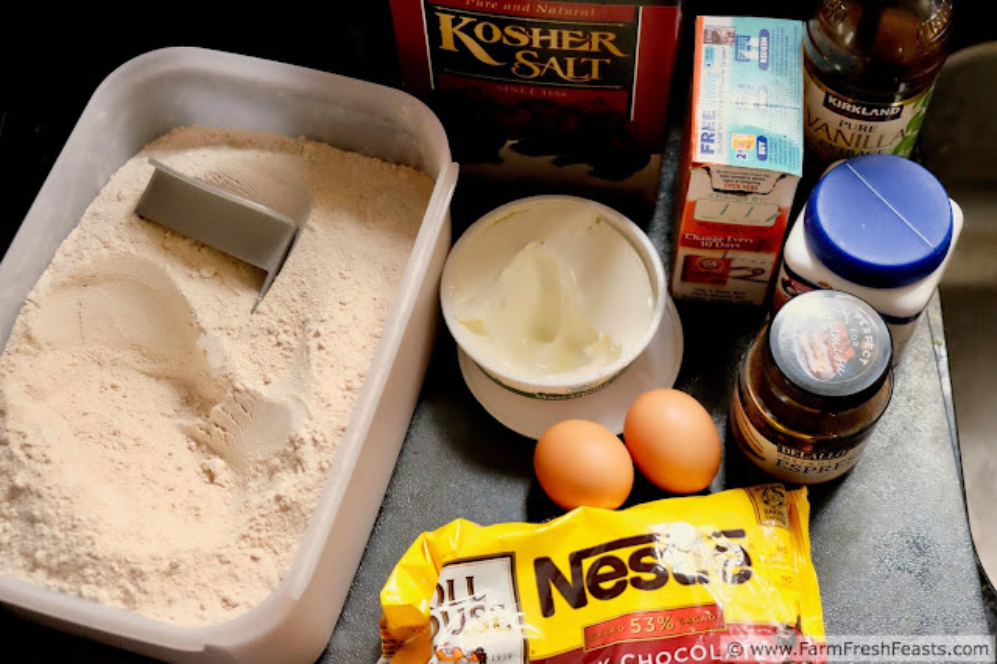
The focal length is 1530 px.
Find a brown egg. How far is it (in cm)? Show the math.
Position in the image: (673, 440)
Edges: (642, 395), (703, 488)
Size in the image = √((703 − 642)² + (488 − 395)²) = 111 px
Real size ≈ 4.9 cm
Distance from the camera = focal length × real size / size in the image = 1530 × 4.9 / 111 = 67.5 cm
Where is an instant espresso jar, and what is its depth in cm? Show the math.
Position in the image: (813, 387)
Edges: (775, 476), (852, 296)
Size in the image = √((852 − 775)² + (476 − 296)²) = 196 px
Real size ≈ 8.2 cm
Distance from the camera = focal length × real size / size in the image = 1530 × 8.2 / 196 = 64.0 cm
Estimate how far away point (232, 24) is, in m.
0.828
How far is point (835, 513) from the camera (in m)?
0.712
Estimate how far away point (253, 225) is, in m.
0.726
